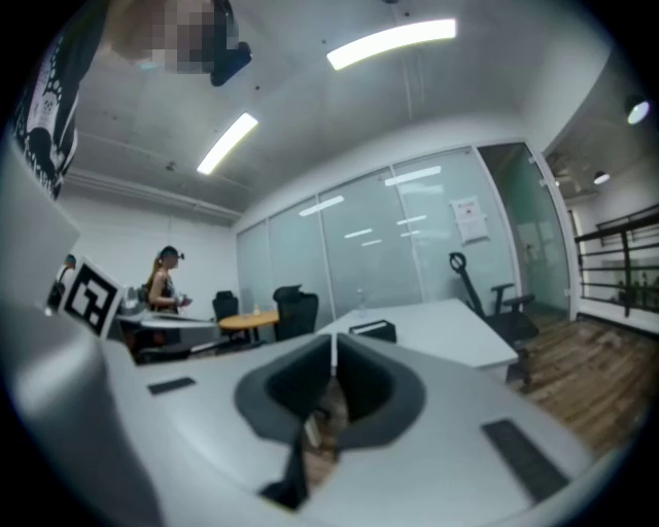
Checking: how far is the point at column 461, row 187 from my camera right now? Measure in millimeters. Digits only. 1343
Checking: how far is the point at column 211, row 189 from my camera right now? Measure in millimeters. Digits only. 2976
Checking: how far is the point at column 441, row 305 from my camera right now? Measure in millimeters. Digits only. 1064
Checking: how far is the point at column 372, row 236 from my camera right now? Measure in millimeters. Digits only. 1806
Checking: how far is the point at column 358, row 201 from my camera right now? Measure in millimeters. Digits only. 1911
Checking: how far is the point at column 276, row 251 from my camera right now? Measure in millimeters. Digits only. 2520
